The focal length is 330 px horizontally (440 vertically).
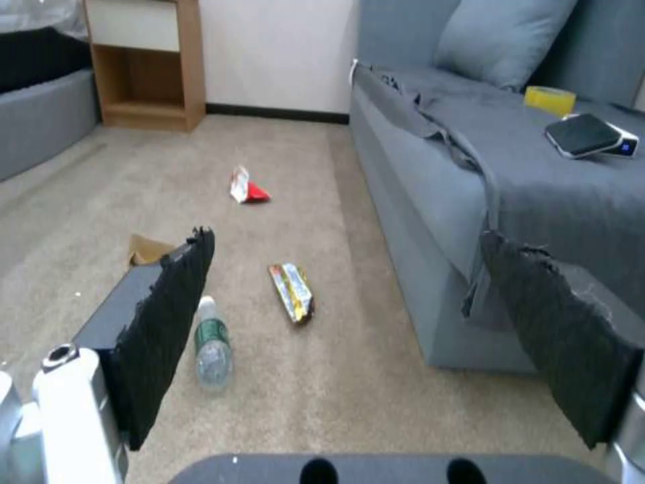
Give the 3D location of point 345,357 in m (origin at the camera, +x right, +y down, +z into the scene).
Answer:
(0.042, 0.166, 0.632)

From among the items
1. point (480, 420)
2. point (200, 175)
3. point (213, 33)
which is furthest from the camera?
point (213, 33)

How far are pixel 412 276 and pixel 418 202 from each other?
13.5 cm

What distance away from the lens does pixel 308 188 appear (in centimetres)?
120.7

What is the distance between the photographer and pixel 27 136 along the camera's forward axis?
1102 mm

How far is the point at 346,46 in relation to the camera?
5.827 ft

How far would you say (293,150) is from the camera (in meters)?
1.510

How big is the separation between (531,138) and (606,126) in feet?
0.418

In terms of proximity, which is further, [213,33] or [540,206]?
[213,33]

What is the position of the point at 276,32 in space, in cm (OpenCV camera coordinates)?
(-25.3, -83.9, 173.5)

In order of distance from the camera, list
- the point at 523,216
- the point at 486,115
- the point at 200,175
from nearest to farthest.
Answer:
the point at 523,216
the point at 486,115
the point at 200,175

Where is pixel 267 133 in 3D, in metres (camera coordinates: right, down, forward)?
(-0.287, -0.419, 1.672)

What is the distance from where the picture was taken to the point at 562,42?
1.106 m

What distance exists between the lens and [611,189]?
464mm

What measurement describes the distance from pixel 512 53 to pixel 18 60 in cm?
166.6

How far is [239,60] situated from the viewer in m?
1.776

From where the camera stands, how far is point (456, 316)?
0.568 meters

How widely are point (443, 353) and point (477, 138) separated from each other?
298 millimetres

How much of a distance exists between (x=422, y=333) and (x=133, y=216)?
837 millimetres

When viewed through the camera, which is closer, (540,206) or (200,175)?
(540,206)

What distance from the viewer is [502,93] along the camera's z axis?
999mm

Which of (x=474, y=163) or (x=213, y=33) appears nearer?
(x=474, y=163)

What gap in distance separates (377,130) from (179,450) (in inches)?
31.83
